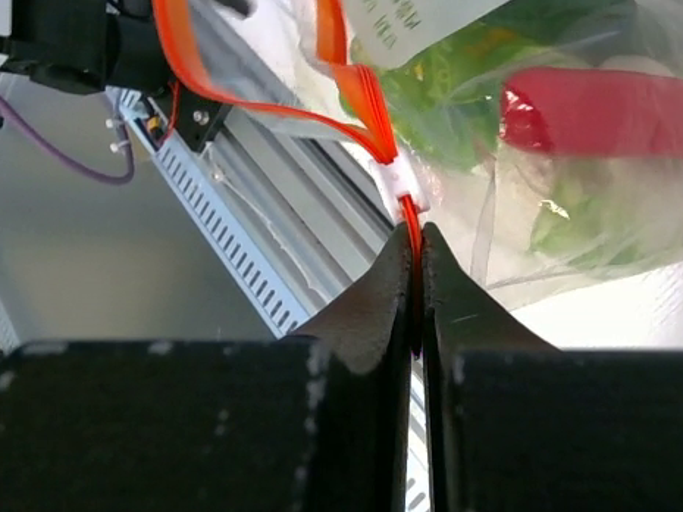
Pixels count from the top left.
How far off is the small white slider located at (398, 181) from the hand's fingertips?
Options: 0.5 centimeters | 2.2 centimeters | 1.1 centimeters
2.2 centimeters
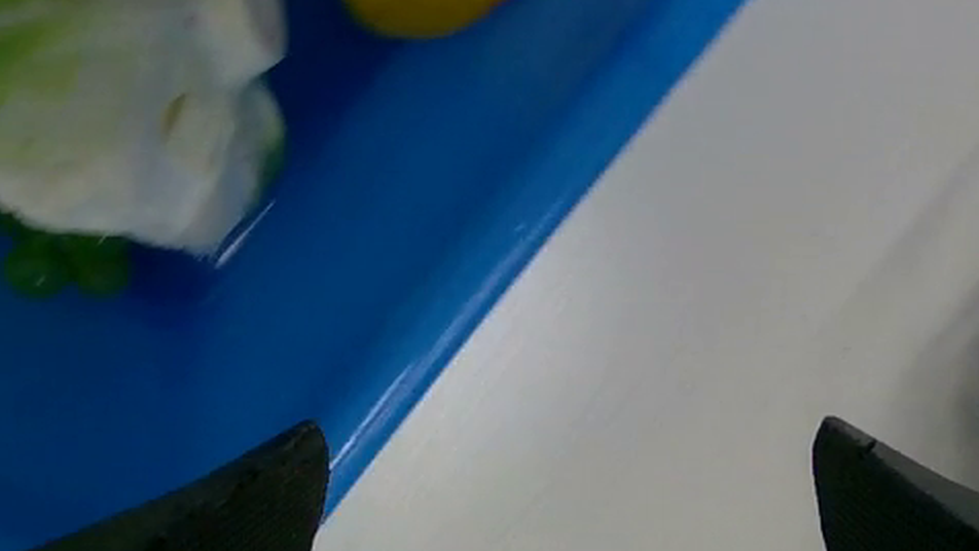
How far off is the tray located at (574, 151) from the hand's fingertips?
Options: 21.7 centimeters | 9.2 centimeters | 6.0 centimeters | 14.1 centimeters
6.0 centimeters
